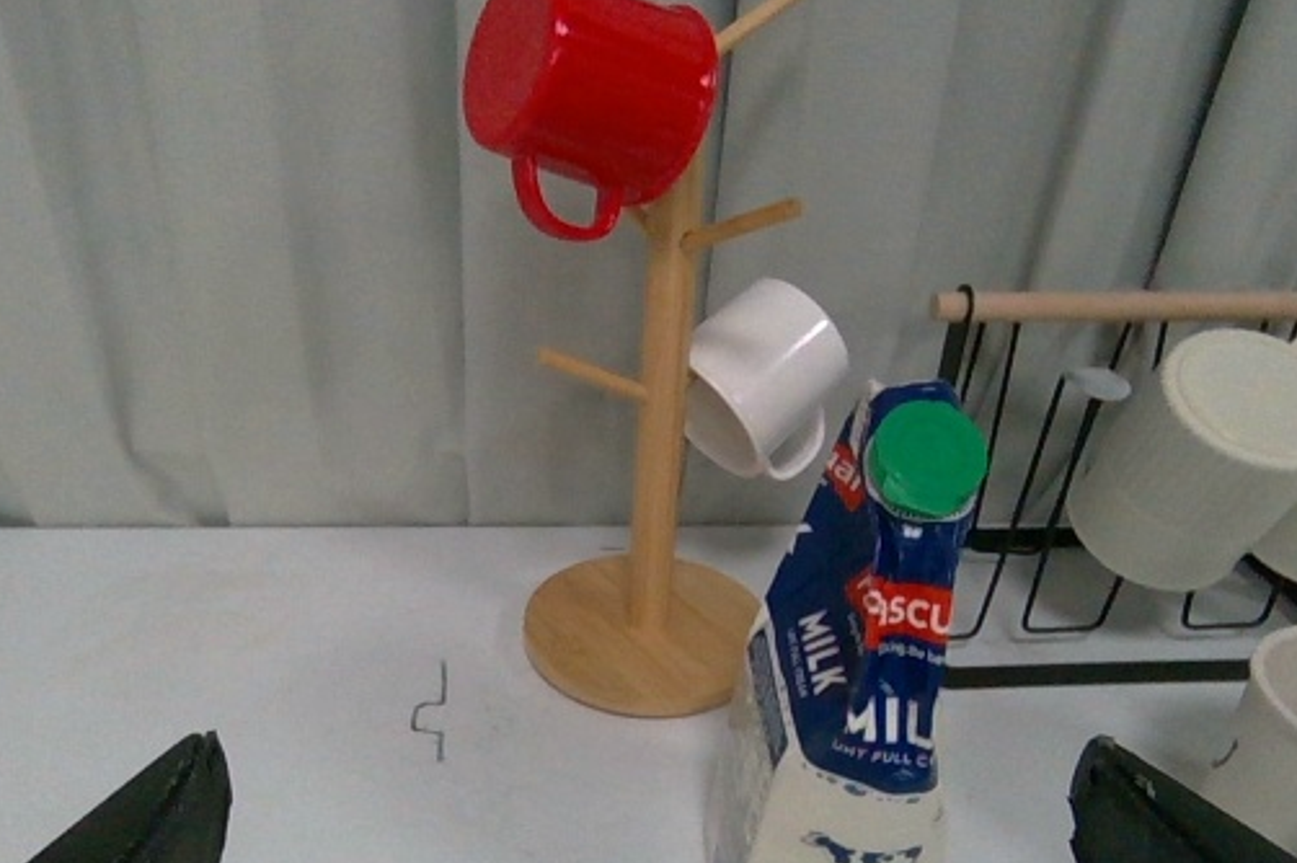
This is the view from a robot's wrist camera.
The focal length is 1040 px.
closer one (the green cap seen at (x=926, y=466), the cup seen at (x=771, y=355))	green cap
width across the green cap seen at (x=926, y=466) (centimeters)	2.9
